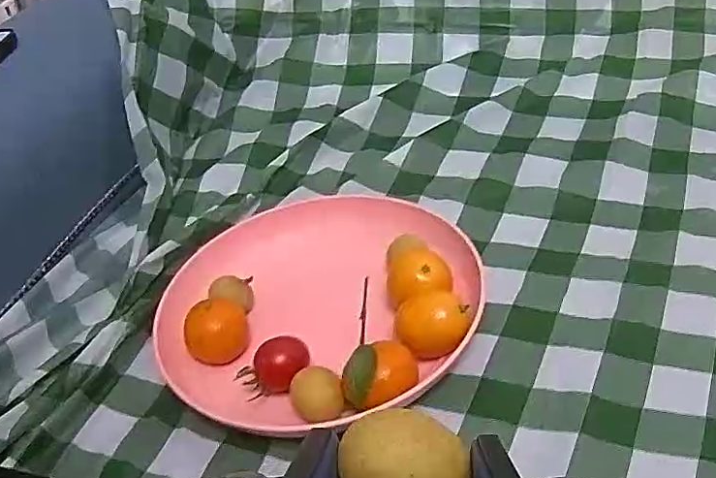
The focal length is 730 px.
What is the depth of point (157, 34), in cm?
57.0
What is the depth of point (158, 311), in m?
0.430
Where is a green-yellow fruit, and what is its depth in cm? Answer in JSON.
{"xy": [405, 472], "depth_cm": 13.2}
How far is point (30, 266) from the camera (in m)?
0.466
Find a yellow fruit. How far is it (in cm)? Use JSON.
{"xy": [314, 390], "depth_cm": 37.3}
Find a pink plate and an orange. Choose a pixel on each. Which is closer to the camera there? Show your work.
Pink plate: at (308, 254), depth ≈ 48.3 cm
Orange: at (217, 324), depth ≈ 41.3 cm
Comparison: 41.3 < 48.3
Closer to the camera: orange
